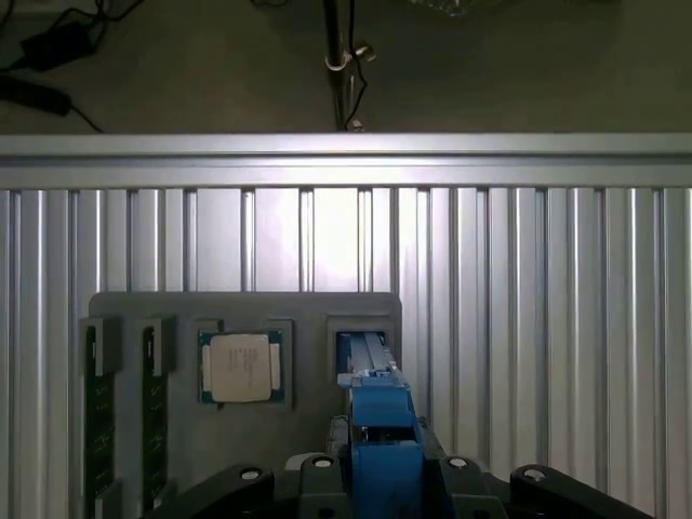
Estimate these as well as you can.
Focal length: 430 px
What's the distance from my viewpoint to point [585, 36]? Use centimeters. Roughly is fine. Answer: 111 cm.
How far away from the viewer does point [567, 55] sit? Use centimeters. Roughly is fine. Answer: 111 cm.
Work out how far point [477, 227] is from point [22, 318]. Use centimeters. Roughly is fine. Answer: 31 cm.
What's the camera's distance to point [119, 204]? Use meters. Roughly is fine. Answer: 0.29 m.
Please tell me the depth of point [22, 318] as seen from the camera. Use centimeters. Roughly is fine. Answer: 29 cm.
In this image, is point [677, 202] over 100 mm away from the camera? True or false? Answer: True.
